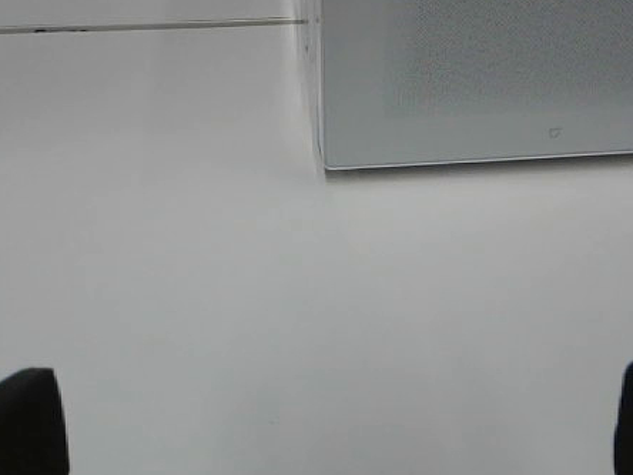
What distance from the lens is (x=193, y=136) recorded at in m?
0.509

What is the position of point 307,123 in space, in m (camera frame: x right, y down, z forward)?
(-0.007, -0.083, 0.512)

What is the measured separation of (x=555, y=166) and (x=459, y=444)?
0.692 ft

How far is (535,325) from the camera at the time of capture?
377mm

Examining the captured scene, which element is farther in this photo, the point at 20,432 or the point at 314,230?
the point at 314,230

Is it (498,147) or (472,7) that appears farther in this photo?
(498,147)

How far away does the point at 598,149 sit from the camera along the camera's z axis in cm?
45.0

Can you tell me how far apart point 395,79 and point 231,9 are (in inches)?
10.83

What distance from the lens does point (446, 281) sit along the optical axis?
0.402 meters

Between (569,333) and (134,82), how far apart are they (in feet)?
1.231

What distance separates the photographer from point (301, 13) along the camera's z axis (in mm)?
608

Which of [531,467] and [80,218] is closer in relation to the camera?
[531,467]

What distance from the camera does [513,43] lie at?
0.392 meters

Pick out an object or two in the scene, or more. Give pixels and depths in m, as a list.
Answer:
- microwave (562, 39): 0.391 m

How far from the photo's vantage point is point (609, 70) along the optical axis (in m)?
0.407

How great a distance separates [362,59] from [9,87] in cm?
31.6

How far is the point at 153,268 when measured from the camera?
0.426 m

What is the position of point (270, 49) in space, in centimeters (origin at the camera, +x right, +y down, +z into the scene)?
(-3.8, -15.4, 57.9)
